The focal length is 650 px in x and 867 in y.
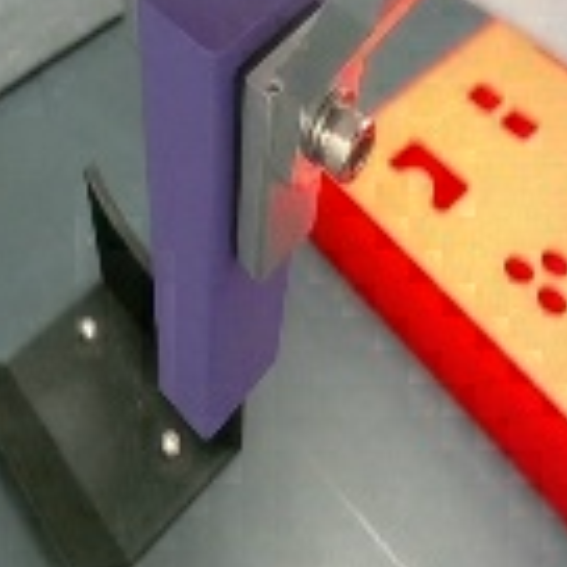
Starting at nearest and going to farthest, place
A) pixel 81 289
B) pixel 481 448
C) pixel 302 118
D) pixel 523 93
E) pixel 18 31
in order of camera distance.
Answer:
pixel 302 118 < pixel 481 448 < pixel 81 289 < pixel 523 93 < pixel 18 31

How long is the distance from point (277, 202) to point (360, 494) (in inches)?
9.02

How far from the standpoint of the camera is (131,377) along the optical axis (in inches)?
14.06

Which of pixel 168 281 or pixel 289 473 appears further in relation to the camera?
pixel 289 473

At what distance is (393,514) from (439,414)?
0.06 m

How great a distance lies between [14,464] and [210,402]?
0.16 m

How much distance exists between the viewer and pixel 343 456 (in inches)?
13.88

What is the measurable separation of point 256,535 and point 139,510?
6.0cm

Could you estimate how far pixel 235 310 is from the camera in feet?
0.56

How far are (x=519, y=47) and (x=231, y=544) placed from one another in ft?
1.01

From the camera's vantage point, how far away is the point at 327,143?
12.0 cm

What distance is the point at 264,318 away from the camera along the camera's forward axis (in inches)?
7.32

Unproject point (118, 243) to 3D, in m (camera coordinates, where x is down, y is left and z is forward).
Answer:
(-0.016, 0.089, 0.345)

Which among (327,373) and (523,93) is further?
(523,93)

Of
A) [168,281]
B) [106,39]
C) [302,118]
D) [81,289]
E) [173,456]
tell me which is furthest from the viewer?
[106,39]

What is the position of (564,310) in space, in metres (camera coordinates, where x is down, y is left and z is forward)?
(0.011, -0.140, 0.346)

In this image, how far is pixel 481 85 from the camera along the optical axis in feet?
1.42

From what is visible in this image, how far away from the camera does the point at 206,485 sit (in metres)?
0.34

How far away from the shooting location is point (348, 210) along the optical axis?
38.5cm

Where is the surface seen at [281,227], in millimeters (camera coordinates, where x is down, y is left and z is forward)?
(-9, 1, 145)

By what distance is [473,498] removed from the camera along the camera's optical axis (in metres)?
0.35

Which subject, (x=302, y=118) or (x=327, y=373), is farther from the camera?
(x=327, y=373)

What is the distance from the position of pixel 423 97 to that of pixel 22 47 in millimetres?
297
